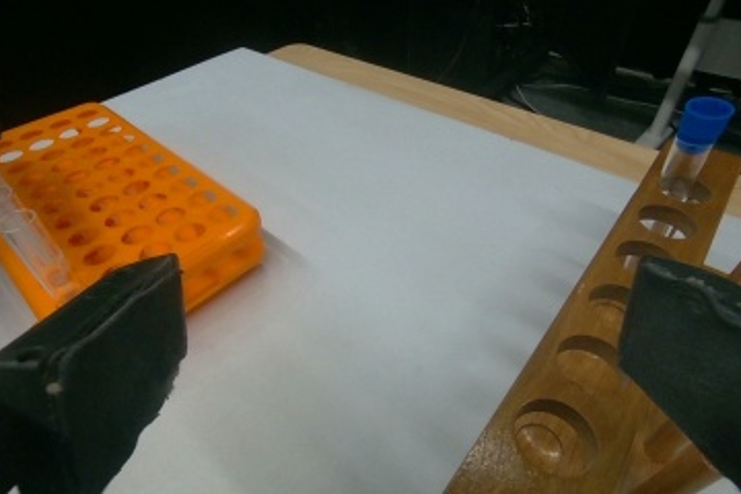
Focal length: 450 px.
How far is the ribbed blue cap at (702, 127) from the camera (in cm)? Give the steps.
Physical size ≈ 2.0 cm
Edges: (697, 145), (713, 98)
Size in the image = √((713 - 697)² + (145 - 98)²) = 50 px
Depth = focal length · physical size / size in the image = 450 · 2.0 / 50 = 18.0 cm
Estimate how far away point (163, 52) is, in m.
1.134
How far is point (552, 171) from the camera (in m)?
0.367
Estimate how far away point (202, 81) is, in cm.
53.2
